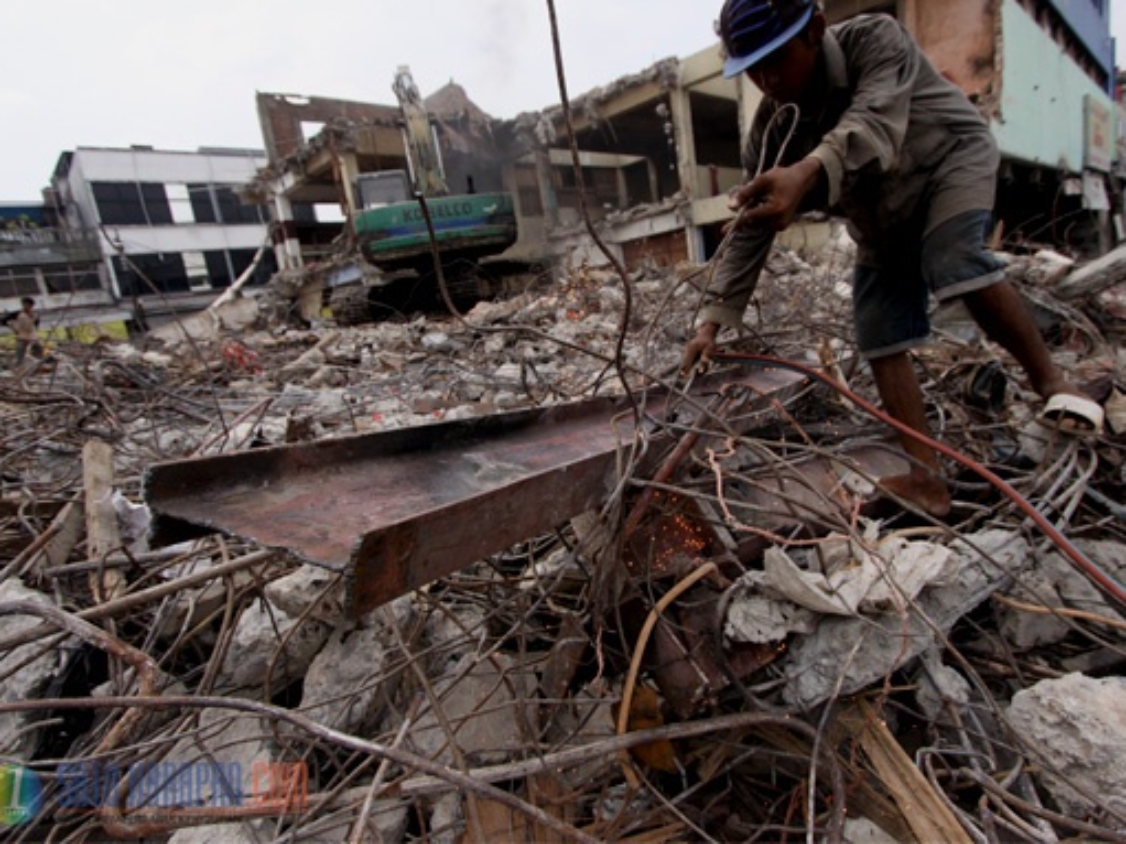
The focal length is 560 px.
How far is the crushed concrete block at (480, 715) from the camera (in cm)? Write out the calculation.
Endpoints: (410, 726), (535, 726)
True size ~ 27.8 cm
Size in the image = 535 - 410 = 125 px
Depth = focal length * true size / size in the image = 560 * 27.8 / 125 = 124.5 cm
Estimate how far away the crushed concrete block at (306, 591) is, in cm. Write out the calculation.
Endpoints: (264, 594), (343, 594)
True size ~ 21.0 cm
Size in the image = 343 - 264 = 79 px
Depth = focal length * true size / size in the image = 560 * 21.0 / 79 = 148.9 cm
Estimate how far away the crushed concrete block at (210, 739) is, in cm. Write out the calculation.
Endpoints: (126, 807), (266, 721)
True size ~ 36.2 cm
Size in the image = sqrt((266 - 126)**2 + (807 - 721)**2) = 164 px
Depth = focal length * true size / size in the image = 560 * 36.2 / 164 = 123.6 cm
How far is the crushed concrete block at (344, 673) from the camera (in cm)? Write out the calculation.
Endpoints: (369, 627), (345, 732)
True size ~ 25.8 cm
Size in the image = sqrt((369 - 345)**2 + (732 - 627)**2) = 108 px
Depth = focal length * true size / size in the image = 560 * 25.8 / 108 = 133.8 cm
